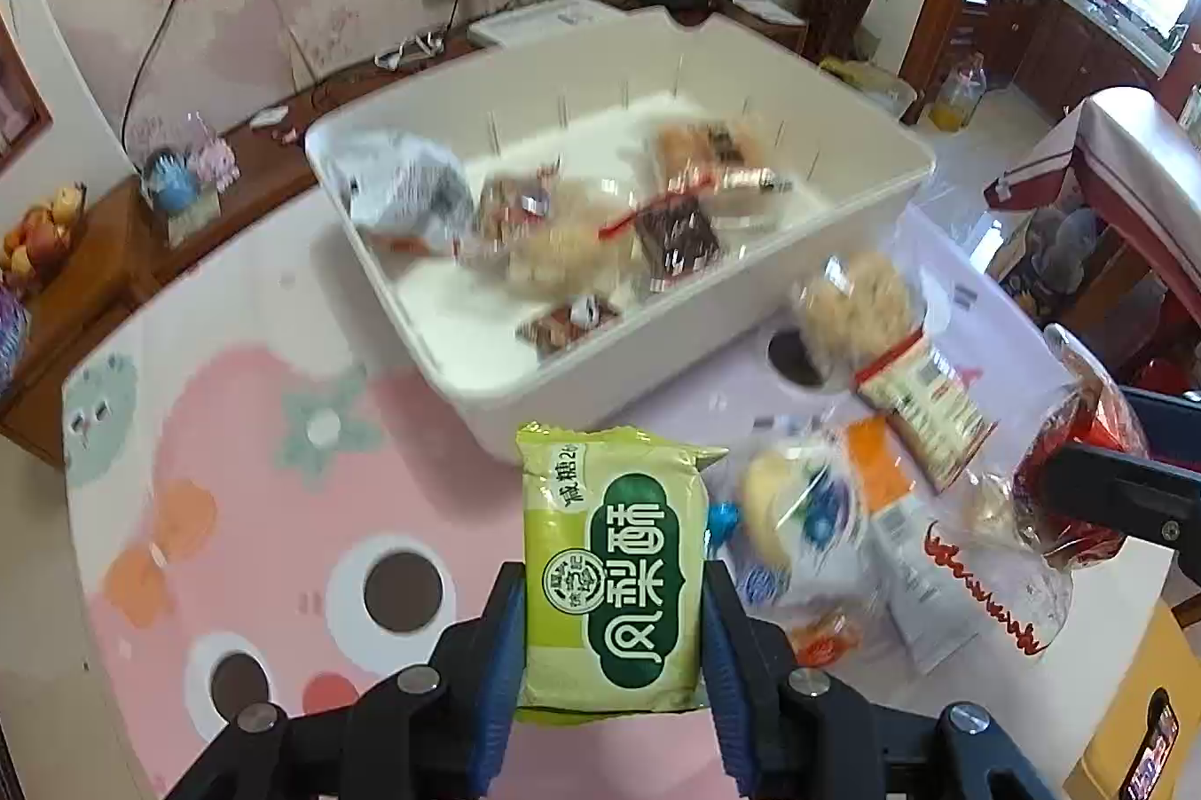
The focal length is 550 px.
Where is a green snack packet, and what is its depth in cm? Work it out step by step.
Pixel: (616, 551)
Edges: (608, 716), (619, 429)
Apparent size = sqrt((619 - 608)**2 + (716 - 429)**2) = 287 px
Real size ~ 6.2 cm
Depth = focal length * real size / apparent size = 550 * 6.2 / 287 = 11.9 cm
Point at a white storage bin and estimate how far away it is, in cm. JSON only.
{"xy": [855, 231], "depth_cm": 24.9}
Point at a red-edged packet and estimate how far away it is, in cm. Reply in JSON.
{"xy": [926, 409], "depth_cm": 25.9}
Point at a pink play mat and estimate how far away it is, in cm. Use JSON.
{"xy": [254, 551], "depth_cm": 24.1}
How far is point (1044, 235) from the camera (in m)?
1.02
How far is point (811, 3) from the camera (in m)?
1.16
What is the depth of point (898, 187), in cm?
23.7
